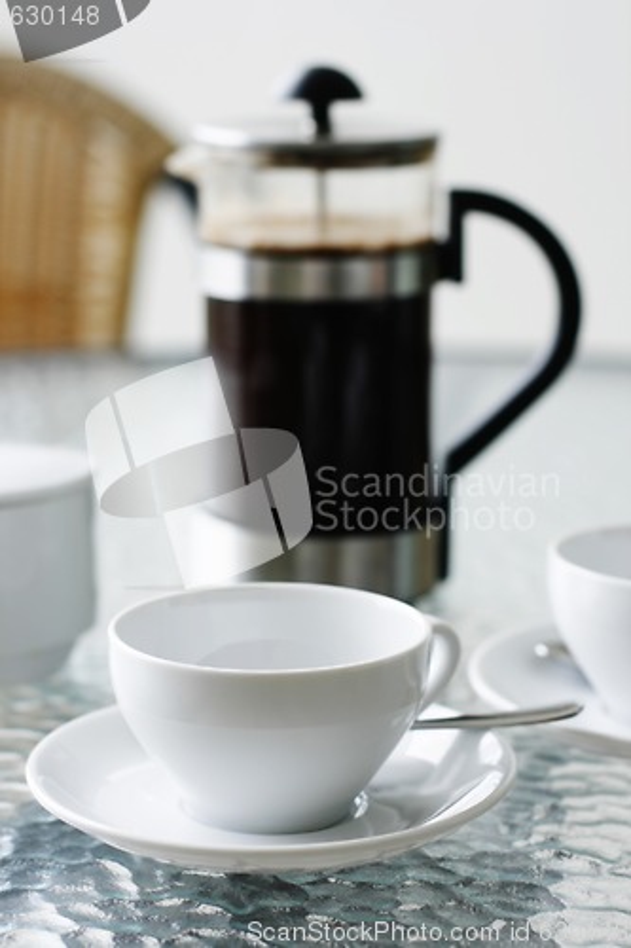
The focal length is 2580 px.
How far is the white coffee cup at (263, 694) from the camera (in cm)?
82.1
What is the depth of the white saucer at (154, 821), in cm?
84.1
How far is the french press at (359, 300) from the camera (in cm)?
109.0
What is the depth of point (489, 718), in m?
0.878
